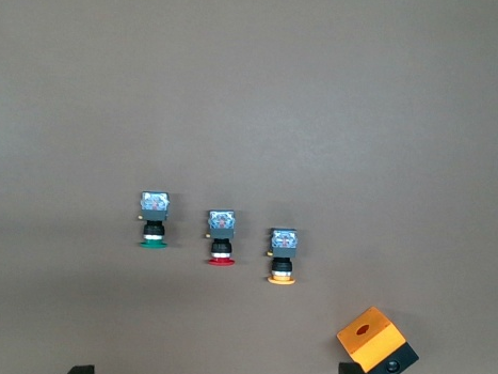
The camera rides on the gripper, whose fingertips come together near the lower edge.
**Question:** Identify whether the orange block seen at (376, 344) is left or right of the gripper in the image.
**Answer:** That's right.

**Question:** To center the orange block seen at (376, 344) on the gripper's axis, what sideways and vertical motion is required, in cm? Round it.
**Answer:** It's 19 cm right and 15 cm down in the gripper's frame.

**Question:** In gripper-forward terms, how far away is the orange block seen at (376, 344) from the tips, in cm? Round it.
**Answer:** 36 cm ahead.

